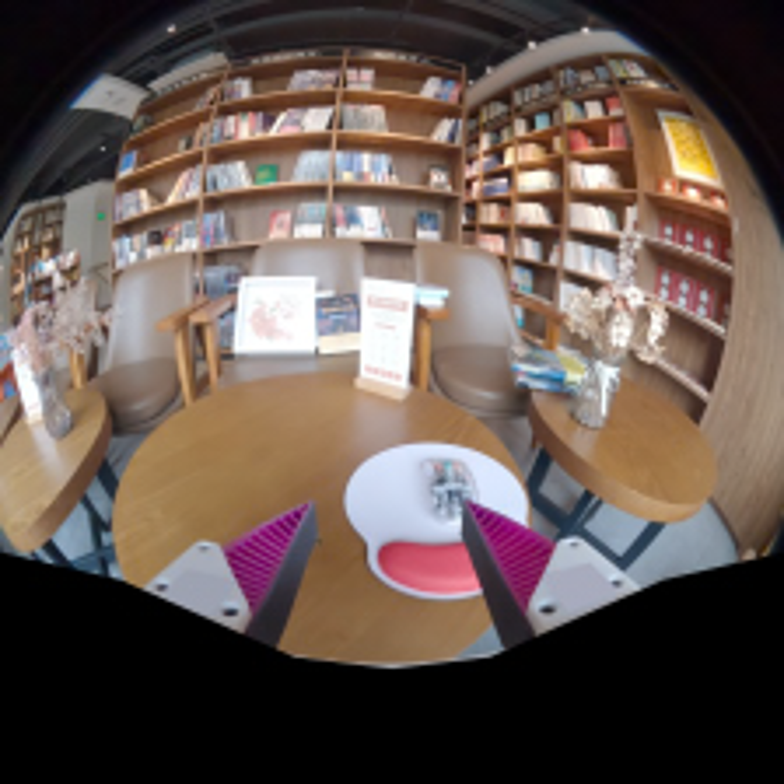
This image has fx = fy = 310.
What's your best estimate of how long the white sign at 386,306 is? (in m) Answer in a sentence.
Measured along its longest side, the white sign at 386,306 is about 0.195 meters.
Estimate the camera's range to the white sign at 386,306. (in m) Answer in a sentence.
From the viewpoint of this photo, the white sign at 386,306 is 0.537 meters away.
